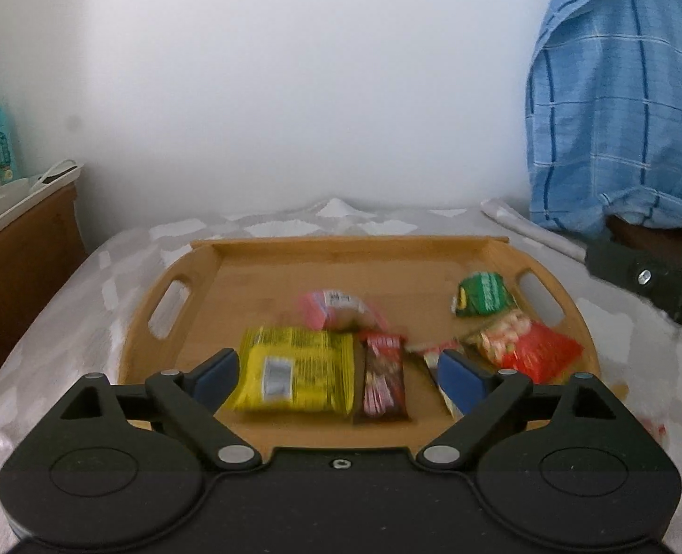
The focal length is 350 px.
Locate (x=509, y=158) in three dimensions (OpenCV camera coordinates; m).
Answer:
(0.314, -0.218, 0.570)

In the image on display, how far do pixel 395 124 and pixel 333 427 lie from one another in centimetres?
49.5

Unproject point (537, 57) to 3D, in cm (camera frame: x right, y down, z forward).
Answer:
(33.2, -36.7, 43.5)

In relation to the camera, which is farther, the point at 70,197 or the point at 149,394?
the point at 70,197

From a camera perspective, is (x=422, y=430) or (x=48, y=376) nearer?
(x=422, y=430)

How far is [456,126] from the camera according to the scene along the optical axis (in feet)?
1.768

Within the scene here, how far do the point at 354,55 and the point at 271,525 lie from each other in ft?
1.888

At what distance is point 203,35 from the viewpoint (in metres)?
0.426

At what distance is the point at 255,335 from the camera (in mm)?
246

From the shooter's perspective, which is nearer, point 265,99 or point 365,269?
point 365,269

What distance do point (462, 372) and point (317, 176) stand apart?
0.514 m

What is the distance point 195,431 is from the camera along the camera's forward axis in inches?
2.63

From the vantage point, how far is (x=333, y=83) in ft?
1.621

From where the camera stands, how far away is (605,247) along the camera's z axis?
0.137 metres

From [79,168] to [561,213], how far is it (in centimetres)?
86.4

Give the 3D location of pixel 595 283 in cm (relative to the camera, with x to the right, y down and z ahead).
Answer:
(32.3, 1.0, 36.0)

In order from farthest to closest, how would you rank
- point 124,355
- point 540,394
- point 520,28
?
1. point 520,28
2. point 124,355
3. point 540,394

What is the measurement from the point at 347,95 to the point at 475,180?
27.6 cm

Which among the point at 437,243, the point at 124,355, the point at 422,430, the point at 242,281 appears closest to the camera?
the point at 422,430

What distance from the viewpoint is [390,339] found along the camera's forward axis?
252 millimetres

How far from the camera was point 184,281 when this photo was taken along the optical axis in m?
0.321

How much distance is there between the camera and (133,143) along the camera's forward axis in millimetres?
503

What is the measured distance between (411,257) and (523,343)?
0.620ft
